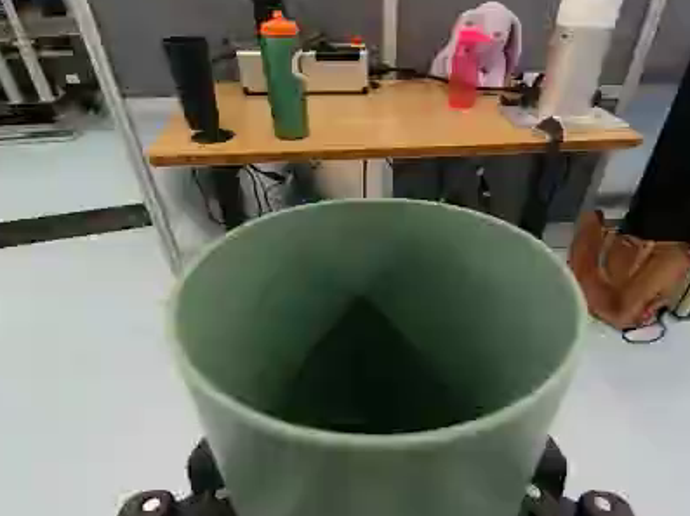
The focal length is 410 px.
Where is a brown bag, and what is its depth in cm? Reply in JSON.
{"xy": [628, 273], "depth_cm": 135.3}
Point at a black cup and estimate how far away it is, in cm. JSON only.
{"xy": [193, 87], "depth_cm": 86.8}
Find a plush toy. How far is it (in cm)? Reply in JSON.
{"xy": [497, 32], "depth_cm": 108.8}
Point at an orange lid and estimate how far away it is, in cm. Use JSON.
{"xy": [278, 26], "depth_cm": 76.8}
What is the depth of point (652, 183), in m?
1.509
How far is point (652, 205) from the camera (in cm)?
151.5
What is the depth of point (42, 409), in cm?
119.2
